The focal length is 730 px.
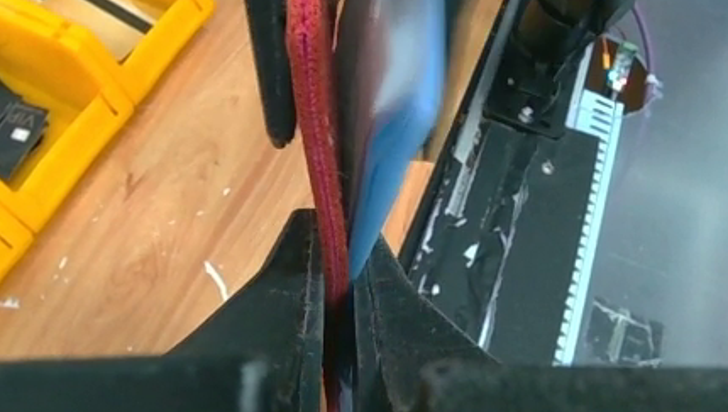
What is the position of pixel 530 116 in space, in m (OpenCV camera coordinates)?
(0.144, -0.078, 0.631)

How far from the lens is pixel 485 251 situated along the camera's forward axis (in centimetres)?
56.6

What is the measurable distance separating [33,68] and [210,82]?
13.7 centimetres

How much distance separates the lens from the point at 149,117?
57.0 centimetres

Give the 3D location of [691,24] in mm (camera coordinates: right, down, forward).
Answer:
(331, -184, 730)

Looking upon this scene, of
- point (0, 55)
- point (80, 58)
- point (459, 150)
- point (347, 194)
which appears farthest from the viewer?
point (459, 150)

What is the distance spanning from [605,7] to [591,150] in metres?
0.125

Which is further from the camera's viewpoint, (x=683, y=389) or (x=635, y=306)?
(x=635, y=306)

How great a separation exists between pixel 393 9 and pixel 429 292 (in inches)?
17.95

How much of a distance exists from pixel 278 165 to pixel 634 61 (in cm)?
35.8

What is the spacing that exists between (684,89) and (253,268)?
441 millimetres

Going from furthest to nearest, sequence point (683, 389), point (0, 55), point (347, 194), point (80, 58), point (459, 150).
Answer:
point (459, 150), point (0, 55), point (80, 58), point (347, 194), point (683, 389)

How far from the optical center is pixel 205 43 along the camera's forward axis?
61.4 cm

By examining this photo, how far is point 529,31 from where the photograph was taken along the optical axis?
2.074 feet

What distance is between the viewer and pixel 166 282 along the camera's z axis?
513mm

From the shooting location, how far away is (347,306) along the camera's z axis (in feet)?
0.356

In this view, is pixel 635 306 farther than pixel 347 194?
Yes

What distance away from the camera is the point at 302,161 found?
1.887 feet

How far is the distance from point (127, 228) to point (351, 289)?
0.449 m

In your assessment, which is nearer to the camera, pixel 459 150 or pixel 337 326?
pixel 337 326

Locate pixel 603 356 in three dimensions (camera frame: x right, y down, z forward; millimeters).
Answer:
(173, 108, 541)

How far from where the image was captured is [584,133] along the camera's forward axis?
2.089ft

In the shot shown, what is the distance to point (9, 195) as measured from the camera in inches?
18.18
